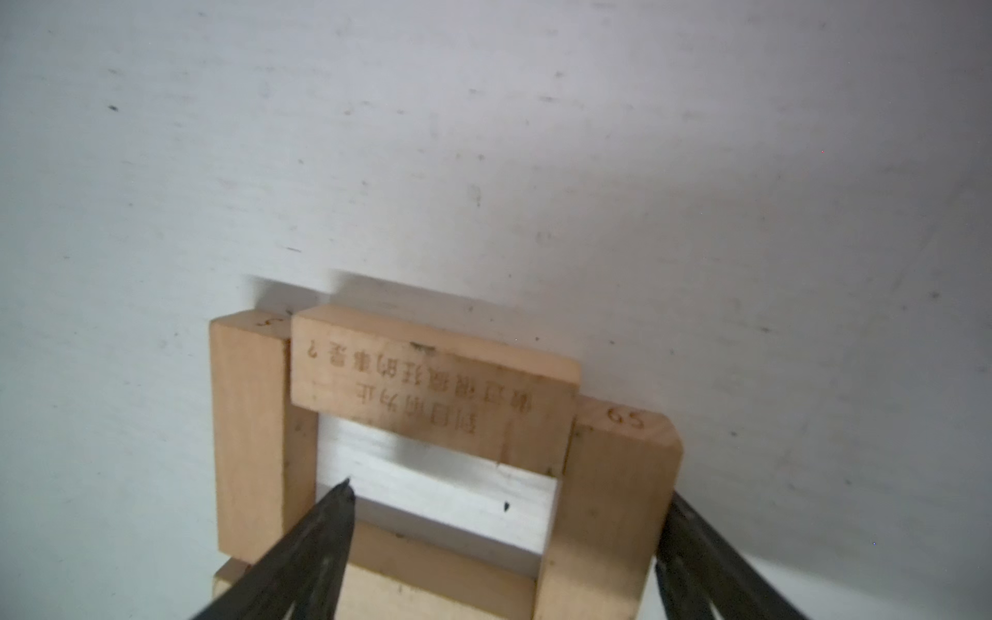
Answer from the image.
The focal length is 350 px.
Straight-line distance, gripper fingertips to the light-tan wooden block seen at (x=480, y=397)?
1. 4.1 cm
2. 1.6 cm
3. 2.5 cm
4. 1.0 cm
1
